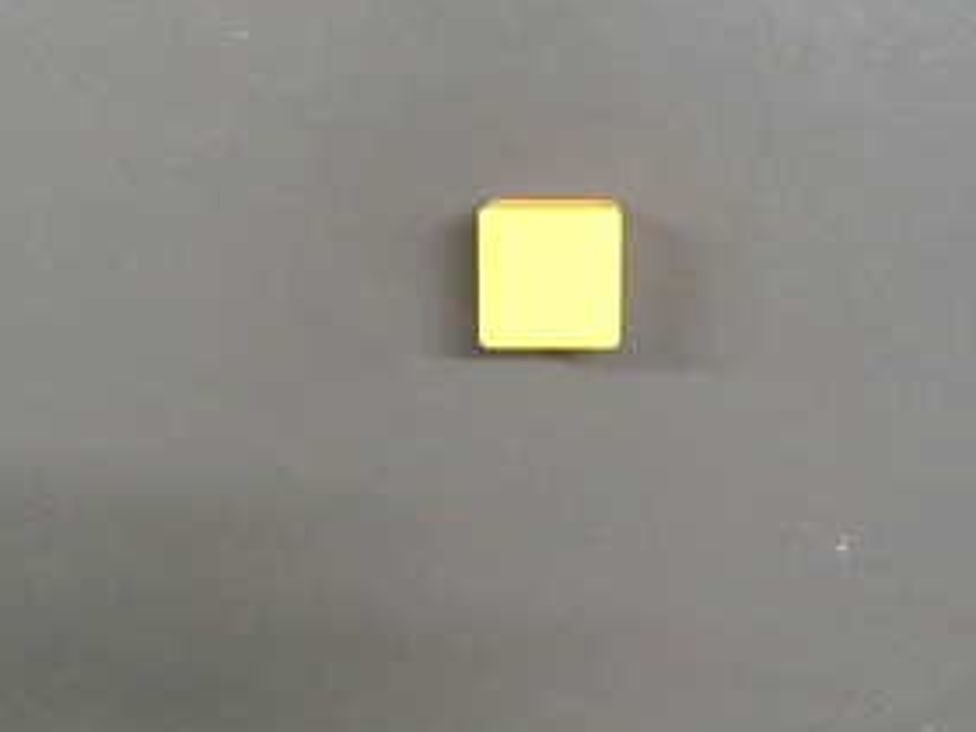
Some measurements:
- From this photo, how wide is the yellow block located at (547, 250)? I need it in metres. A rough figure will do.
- About 0.05 metres
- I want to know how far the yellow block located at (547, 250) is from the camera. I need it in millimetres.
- About 475 millimetres
